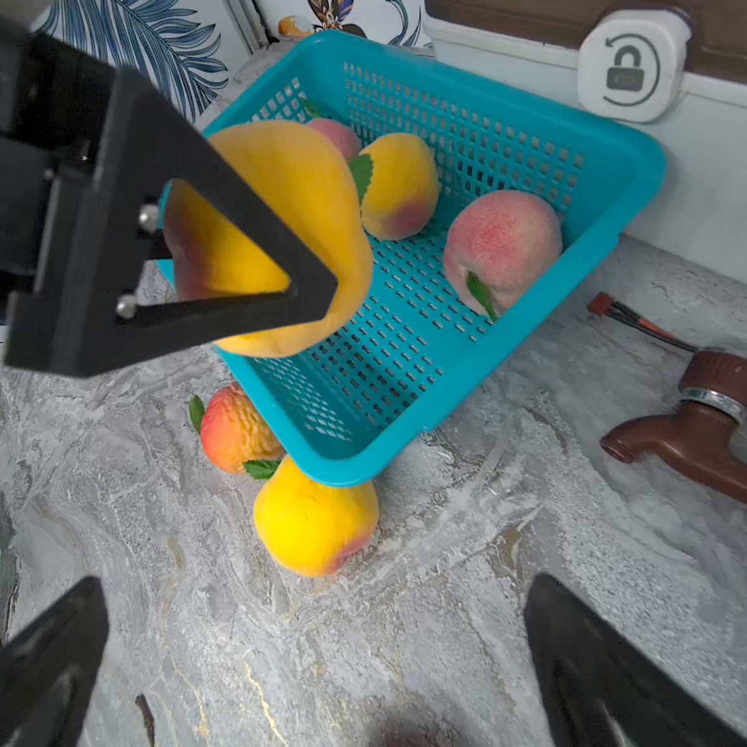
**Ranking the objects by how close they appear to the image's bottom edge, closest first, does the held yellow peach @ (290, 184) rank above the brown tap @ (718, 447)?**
no

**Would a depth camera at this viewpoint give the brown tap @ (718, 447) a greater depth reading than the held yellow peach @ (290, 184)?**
yes

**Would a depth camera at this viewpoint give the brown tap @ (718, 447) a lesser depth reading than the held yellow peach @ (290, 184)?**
no

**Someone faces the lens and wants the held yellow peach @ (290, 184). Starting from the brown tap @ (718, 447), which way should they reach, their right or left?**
right

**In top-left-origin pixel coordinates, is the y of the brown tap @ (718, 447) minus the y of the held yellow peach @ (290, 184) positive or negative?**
positive

